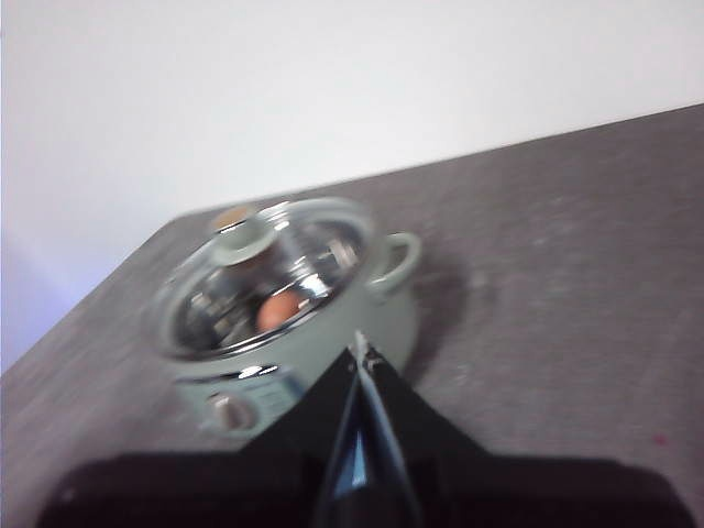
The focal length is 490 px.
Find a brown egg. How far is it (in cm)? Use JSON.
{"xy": [279, 307], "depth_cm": 49.8}
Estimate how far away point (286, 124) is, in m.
0.899
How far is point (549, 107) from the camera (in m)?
0.735
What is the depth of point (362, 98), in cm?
82.3
